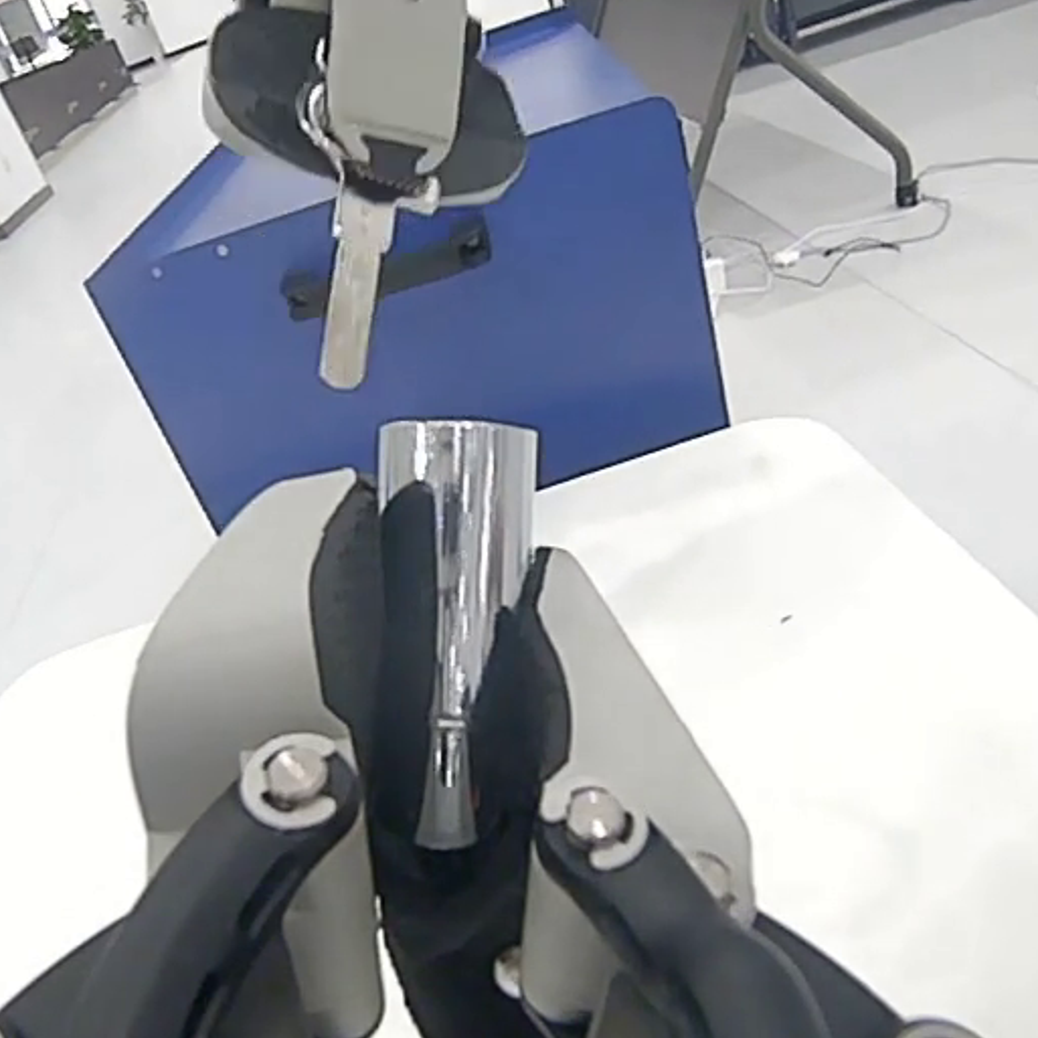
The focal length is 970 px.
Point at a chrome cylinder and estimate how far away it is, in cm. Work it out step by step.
Pixel: (482, 468)
Endpoints: (458, 421), (458, 846)
Size in the image = 846 − 421 = 425 px
Real size ≈ 5.0 cm
Distance = focal length × real size / size in the image = 970 × 5.0 / 425 = 11.4 cm
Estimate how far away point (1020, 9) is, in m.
3.66
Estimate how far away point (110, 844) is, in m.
0.52
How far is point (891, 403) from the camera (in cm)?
182.1
